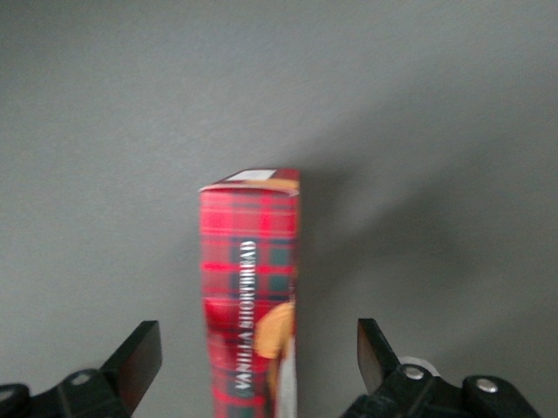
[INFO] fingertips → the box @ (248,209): 6.1 centimetres
